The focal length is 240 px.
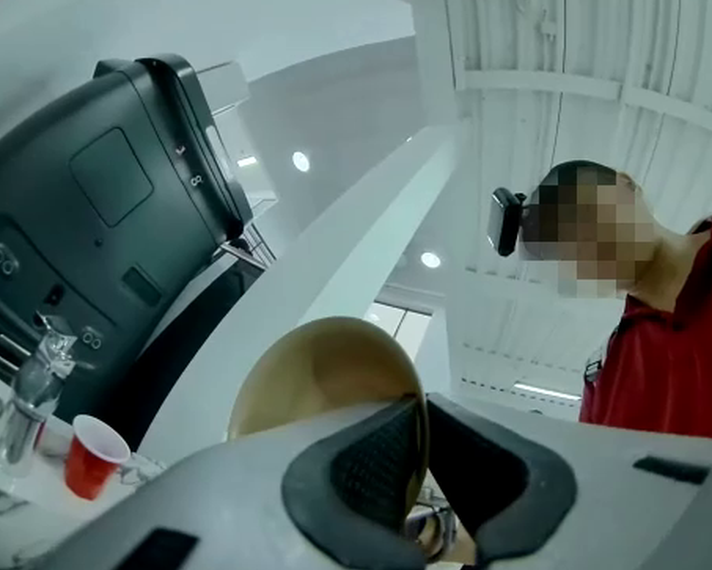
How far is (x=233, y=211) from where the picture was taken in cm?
60.1

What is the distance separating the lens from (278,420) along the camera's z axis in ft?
0.44

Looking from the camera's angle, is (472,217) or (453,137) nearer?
(453,137)

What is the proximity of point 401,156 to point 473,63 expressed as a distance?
38.22 inches

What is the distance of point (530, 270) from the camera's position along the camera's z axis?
77.10 inches

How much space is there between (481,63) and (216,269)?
1910mm

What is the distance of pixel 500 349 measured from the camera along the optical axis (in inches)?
124.63

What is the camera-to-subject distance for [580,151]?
102.6 centimetres

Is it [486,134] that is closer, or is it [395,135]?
[486,134]

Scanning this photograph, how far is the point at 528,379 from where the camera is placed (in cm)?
333.7

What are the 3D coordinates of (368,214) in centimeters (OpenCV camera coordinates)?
(3.5, -22.4, 73.7)

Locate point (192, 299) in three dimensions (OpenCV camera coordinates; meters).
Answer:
(-0.604, 0.053, 0.833)

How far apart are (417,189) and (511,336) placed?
116.15 inches

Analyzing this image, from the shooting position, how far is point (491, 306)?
2.63m

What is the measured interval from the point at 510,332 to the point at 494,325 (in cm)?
24.5

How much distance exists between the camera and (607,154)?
35.72 inches

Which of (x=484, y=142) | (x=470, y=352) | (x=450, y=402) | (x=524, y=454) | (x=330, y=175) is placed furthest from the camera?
(x=470, y=352)

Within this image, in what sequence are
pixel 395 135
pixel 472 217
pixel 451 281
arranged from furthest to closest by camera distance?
pixel 451 281 > pixel 395 135 > pixel 472 217

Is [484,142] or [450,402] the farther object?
[484,142]

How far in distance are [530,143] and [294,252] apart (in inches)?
68.31

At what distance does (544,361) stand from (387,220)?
3695 mm

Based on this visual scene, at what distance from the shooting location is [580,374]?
251.5cm

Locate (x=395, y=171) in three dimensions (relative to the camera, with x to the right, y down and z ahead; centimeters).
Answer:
(15.0, -47.7, 92.8)
